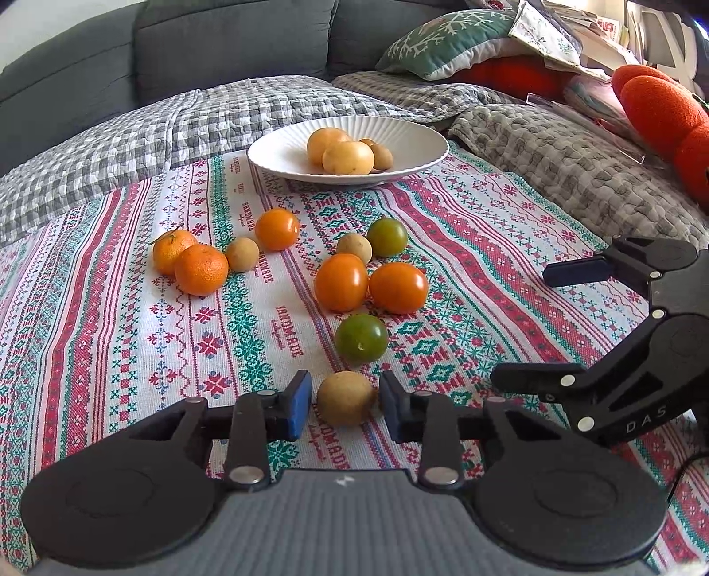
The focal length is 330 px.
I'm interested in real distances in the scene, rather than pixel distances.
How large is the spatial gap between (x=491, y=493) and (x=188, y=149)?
1.587 ft

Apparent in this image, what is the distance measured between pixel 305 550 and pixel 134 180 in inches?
18.93

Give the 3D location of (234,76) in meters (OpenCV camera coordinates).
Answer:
(-0.298, -0.612, 0.703)

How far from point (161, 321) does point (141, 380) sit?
4.8cm

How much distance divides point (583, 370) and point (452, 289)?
11.0 centimetres

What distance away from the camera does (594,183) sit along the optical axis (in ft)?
0.872

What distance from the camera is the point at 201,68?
664 mm

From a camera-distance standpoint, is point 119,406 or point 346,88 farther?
point 346,88

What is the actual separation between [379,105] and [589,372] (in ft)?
1.512

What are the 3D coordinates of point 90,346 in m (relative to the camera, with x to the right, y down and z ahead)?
(-0.177, 0.030, 0.179)

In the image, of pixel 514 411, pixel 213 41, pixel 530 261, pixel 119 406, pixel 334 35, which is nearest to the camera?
pixel 514 411

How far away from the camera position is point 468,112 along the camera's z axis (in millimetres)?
409

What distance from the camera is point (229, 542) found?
0.137 ft

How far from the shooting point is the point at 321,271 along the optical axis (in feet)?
0.643

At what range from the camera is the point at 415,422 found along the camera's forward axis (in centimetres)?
10.1

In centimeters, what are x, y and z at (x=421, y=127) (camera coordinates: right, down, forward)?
(9.3, -21.3, 35.3)

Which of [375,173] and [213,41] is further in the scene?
[213,41]

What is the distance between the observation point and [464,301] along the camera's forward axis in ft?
0.677

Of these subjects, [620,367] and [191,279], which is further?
[191,279]

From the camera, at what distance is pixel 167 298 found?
0.707ft

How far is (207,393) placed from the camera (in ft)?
0.536

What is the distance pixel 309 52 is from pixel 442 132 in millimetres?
574

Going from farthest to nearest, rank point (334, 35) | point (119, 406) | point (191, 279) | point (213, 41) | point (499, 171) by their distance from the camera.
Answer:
1. point (334, 35)
2. point (213, 41)
3. point (499, 171)
4. point (191, 279)
5. point (119, 406)
